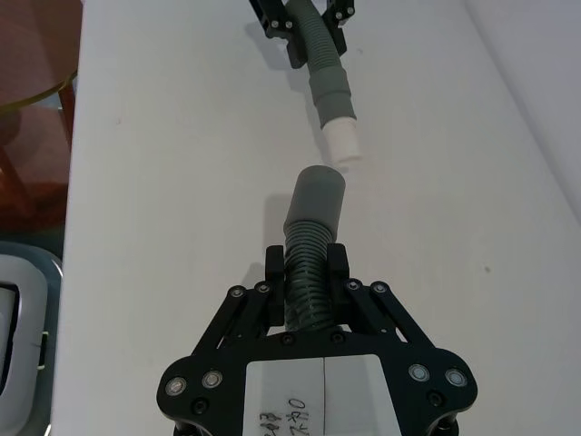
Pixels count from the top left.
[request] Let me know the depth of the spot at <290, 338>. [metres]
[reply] 0.117
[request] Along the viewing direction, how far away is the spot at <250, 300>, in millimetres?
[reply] 146
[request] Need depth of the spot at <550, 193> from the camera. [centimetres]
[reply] 35.4
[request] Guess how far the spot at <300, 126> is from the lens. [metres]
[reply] 0.318
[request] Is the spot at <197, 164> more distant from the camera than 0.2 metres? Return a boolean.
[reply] True
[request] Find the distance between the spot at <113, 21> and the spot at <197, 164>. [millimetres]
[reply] 168
